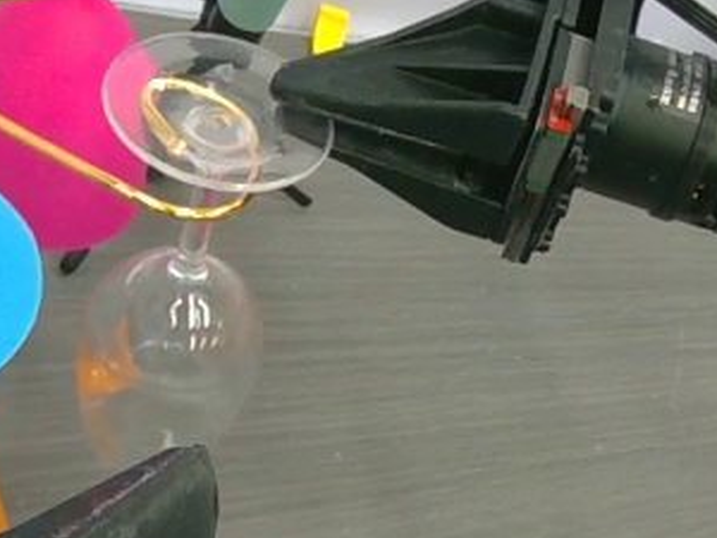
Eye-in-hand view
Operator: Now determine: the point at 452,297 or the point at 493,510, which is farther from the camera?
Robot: point at 452,297
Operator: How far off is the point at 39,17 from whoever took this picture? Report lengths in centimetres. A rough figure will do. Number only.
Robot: 42
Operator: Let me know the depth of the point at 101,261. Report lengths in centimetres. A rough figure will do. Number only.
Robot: 70
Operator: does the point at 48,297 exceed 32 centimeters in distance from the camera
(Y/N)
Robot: Y
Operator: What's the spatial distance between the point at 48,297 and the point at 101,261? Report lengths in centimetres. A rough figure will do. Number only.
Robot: 5
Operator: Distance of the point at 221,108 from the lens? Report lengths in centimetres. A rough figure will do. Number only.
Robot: 34
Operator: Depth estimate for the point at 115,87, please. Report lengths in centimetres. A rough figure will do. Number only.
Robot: 33
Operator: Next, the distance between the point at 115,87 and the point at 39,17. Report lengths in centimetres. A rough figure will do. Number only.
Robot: 11
